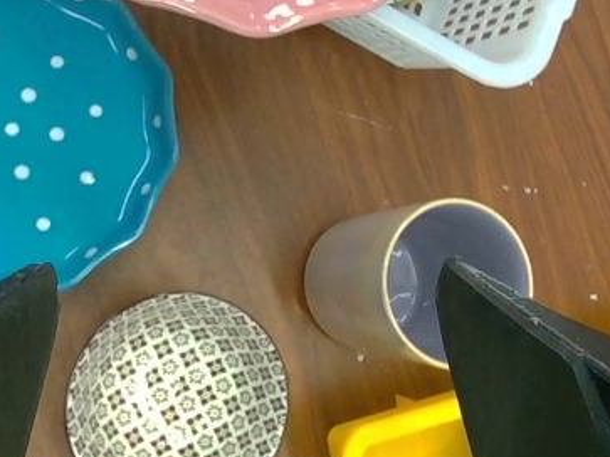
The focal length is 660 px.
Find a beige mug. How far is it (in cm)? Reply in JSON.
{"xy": [415, 281], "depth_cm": 43.5}
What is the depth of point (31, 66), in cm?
39.1
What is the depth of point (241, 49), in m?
0.439
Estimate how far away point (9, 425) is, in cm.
12.0
